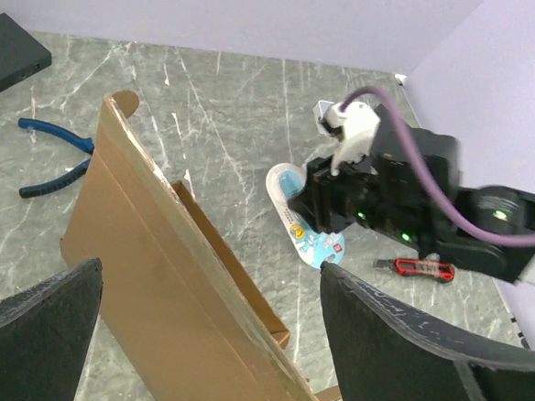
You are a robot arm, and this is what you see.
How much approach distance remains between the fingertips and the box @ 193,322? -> Approx. 6.2cm.
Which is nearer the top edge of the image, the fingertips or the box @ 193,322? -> The fingertips are nearer the top of the image than the box @ 193,322.
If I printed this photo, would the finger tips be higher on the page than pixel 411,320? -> Yes.
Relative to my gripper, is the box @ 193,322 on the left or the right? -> From what I can see, left.
